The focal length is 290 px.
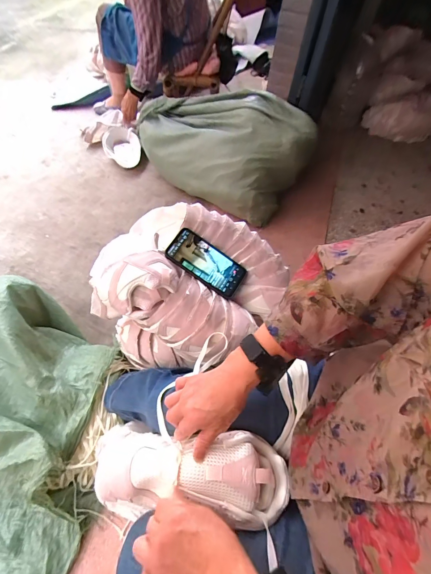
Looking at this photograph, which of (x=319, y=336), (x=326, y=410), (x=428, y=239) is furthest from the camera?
(x=326, y=410)

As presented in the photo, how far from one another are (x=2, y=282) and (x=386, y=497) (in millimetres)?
894

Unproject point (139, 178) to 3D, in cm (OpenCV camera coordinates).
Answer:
(-37.8, -54.3, 142.7)

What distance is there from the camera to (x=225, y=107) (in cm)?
112.4

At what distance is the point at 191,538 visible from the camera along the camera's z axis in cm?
26.8

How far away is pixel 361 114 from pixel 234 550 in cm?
230.6

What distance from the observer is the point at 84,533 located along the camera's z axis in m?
0.666

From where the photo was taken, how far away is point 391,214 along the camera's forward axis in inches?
50.65

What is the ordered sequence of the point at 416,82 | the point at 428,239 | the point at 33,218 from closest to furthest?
1. the point at 428,239
2. the point at 33,218
3. the point at 416,82

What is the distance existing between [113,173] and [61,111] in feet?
2.457

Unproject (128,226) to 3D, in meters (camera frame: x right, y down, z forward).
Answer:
(-0.382, -0.266, 1.256)

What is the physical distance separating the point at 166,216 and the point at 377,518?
2.124 ft

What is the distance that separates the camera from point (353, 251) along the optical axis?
326mm

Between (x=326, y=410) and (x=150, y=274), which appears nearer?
(x=326, y=410)

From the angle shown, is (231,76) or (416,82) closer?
(416,82)

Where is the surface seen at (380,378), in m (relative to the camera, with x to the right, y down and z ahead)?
(0.151, 0.084, 0.261)

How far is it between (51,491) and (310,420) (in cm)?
70.5

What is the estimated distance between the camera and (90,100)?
5.927 feet

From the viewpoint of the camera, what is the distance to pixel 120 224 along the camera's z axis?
1257 millimetres

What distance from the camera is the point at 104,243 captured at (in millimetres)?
1209

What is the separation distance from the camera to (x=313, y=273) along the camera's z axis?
35.9 centimetres

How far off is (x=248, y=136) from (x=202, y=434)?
105.4cm
